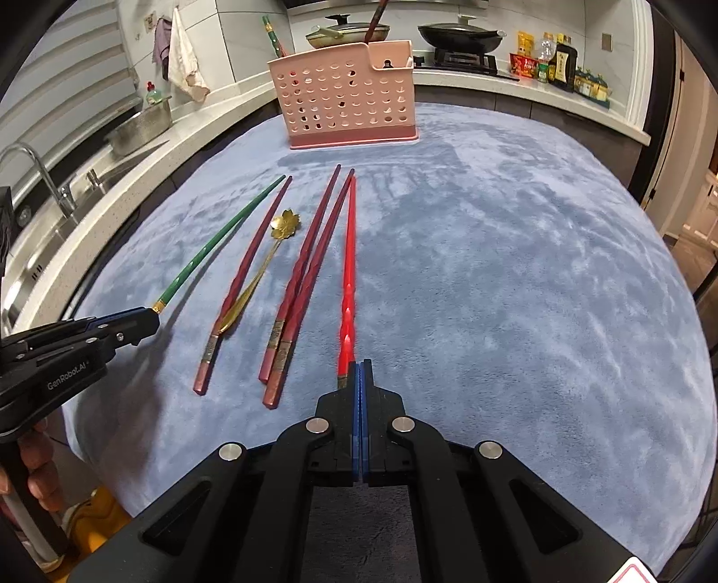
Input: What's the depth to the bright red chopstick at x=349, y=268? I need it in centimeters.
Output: 18.5 centimeters or so.
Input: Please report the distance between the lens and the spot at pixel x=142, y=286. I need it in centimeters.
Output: The camera is 20.9 centimeters from the spot at pixel x=142, y=286.
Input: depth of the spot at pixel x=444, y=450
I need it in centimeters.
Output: Roughly 6.5 centimeters.
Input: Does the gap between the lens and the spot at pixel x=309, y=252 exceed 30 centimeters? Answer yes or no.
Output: no
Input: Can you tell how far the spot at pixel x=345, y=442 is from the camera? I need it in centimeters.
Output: Approximately 7.4 centimeters.
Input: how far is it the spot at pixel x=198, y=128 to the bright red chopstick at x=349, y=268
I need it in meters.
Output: I get 0.565 meters.
